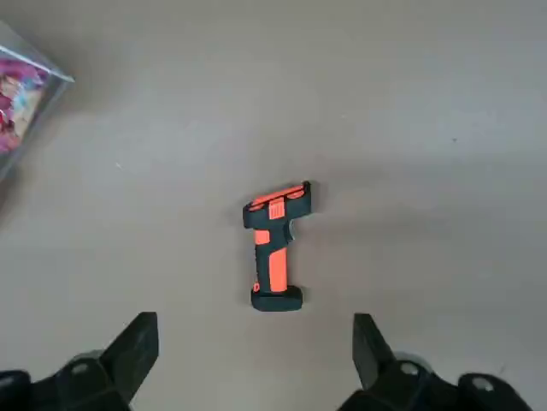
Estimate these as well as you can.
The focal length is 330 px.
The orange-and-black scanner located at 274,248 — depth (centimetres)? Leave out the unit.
47.7
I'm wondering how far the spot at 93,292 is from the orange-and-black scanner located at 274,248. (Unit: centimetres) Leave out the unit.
30.8
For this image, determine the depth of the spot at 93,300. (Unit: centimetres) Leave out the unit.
53.5
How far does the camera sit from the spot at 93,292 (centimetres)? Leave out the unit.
53.3
